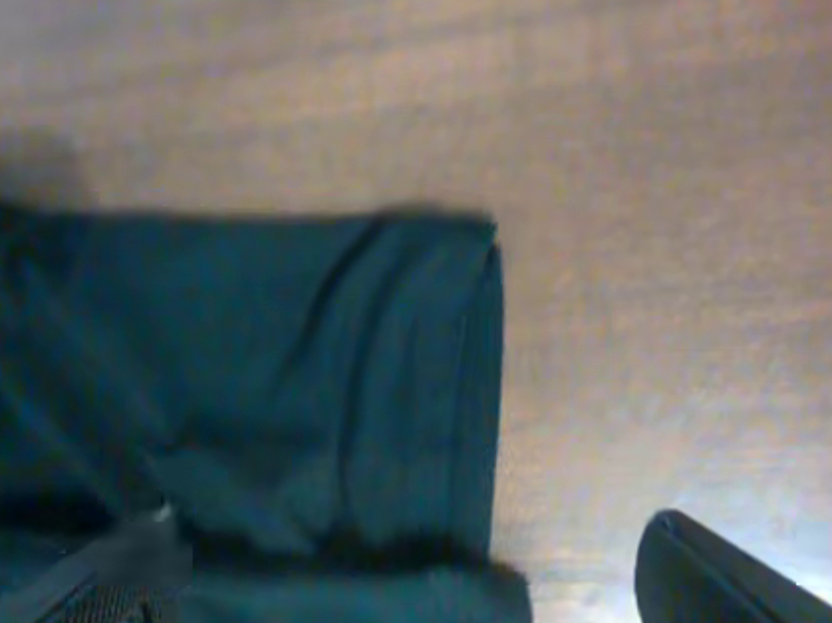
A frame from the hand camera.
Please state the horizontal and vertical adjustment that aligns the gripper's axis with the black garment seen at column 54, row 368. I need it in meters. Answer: left: 0.210 m and down: 0.119 m
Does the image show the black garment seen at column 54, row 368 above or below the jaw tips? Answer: above
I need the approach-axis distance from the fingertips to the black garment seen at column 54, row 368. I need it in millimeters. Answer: about 254 mm
